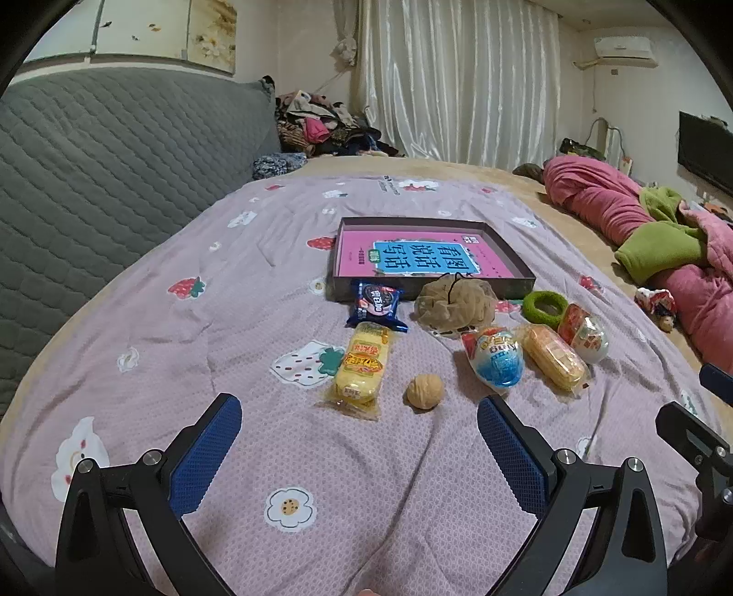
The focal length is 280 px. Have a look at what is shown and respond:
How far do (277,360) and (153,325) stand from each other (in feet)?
0.65

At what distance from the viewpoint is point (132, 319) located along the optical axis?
0.995ft

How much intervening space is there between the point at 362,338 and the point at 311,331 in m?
0.07

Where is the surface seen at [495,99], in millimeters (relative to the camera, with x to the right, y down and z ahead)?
(1328, -2146, 1986)

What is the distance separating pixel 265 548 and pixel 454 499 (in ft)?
0.45

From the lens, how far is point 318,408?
0.23 meters

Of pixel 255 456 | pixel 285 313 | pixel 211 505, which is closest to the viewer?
pixel 211 505

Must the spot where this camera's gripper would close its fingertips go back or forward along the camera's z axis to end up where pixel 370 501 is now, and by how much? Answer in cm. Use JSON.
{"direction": "forward", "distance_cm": 3.9}

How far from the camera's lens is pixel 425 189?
80.2 cm

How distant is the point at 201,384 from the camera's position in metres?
0.24

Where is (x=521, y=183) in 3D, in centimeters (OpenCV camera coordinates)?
(81.6, -66.9, 117.5)

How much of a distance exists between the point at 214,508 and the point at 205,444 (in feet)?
0.46

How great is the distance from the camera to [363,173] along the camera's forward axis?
1085 millimetres

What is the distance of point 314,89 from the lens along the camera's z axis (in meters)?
2.04

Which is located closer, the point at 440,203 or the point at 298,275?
the point at 298,275

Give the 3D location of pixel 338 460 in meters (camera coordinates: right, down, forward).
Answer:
(-0.018, 0.111, 0.195)

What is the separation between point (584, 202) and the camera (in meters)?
0.71

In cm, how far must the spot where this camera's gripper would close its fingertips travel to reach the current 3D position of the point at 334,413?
11.3

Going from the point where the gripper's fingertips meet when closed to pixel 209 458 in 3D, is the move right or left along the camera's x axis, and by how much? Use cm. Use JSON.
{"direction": "left", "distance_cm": 5.2}

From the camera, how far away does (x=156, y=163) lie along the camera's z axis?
54.6 centimetres

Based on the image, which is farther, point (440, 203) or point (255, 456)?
point (440, 203)

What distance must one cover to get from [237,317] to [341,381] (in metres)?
0.18

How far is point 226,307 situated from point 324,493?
0.27 m

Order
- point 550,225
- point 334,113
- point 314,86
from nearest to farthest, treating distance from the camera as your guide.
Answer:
point 550,225 → point 334,113 → point 314,86

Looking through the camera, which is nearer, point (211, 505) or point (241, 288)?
point (211, 505)

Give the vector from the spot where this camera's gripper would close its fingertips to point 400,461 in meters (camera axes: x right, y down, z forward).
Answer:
(0.029, 0.077, 0.062)

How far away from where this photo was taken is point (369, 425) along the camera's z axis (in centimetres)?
22.1
